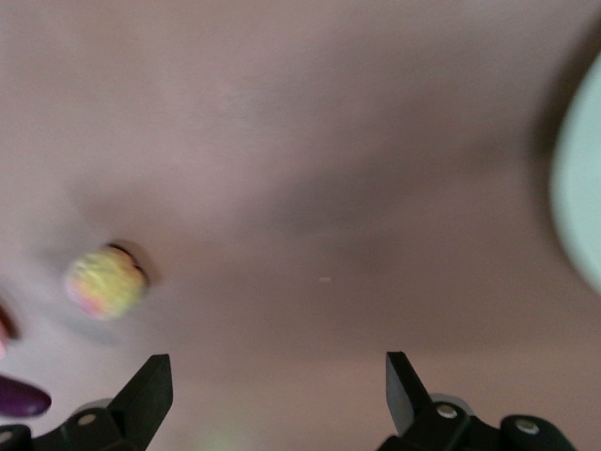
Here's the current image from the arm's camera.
Between the spot at pixel 586,222 and the spot at pixel 241,145, the one more in the foreground is the spot at pixel 586,222.
Between the spot at pixel 174,245 and the spot at pixel 9,200, the one more in the foreground is the spot at pixel 174,245.
The distance between the lens and the spot at pixel 140,279 is 41.2 centimetres.
The straight-line distance between the spot at pixel 248,309 and the spot at pixel 220,274 is 4.7 centimetres.
The straight-line distance between the spot at pixel 174,245 and the spot at pixel 9,200 is 25.2 centimetres.
The camera sees the spot at pixel 248,309 at a depth of 37.8 centimetres.
The spot at pixel 220,274 sits 36.8 centimetres from the camera.
